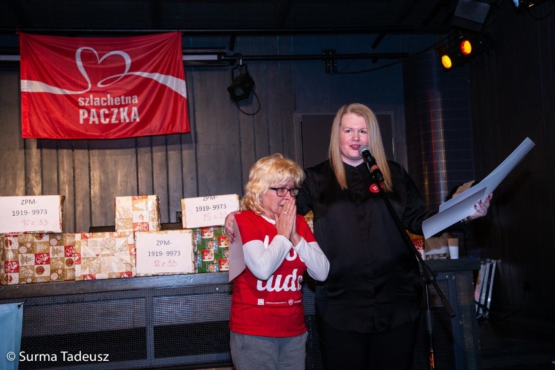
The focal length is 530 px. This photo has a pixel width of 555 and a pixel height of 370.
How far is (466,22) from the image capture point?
5230mm

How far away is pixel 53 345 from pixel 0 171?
13.1ft

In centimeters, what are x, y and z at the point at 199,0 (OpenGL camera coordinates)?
(-86, 203, -580)

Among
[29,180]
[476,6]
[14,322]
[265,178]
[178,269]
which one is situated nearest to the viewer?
[265,178]

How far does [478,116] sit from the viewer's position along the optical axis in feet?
20.3

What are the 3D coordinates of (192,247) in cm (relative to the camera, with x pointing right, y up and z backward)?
(-47, -35, -294)

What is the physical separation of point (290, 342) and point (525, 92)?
171 inches

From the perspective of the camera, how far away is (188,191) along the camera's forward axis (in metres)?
6.41

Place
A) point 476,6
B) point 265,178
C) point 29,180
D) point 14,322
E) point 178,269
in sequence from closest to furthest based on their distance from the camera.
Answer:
point 265,178
point 14,322
point 178,269
point 476,6
point 29,180

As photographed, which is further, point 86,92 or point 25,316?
point 86,92

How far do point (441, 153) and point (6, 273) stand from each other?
190 inches

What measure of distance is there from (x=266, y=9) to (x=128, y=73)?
5.72ft

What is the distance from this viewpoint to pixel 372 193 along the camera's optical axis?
6.60 feet

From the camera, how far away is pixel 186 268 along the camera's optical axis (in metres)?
2.90

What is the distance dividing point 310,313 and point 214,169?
150 inches

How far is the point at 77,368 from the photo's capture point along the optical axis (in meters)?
2.75

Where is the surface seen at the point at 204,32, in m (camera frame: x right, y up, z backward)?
(-0.81, 1.70, -5.91)

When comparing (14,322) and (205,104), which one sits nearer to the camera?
(14,322)

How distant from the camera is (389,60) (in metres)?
6.83

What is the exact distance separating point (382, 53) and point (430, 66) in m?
0.72

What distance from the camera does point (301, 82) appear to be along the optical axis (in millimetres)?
6715

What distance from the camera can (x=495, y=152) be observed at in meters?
5.87
